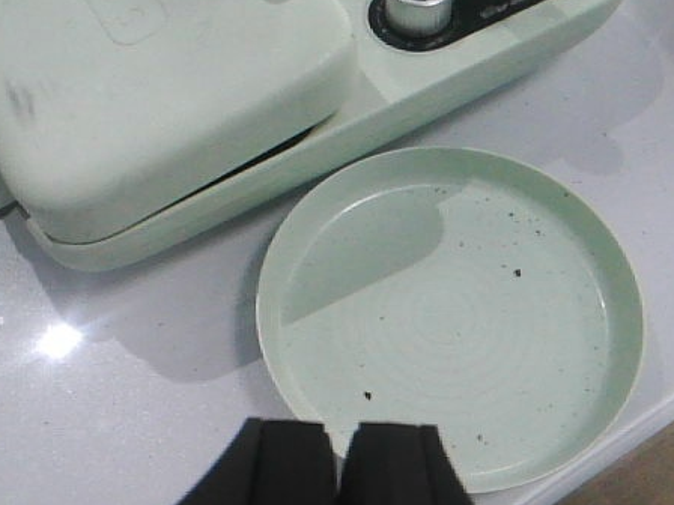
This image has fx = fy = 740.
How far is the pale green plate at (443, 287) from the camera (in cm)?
35.5
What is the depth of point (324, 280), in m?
0.38
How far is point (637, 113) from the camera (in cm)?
43.7
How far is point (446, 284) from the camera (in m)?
0.38
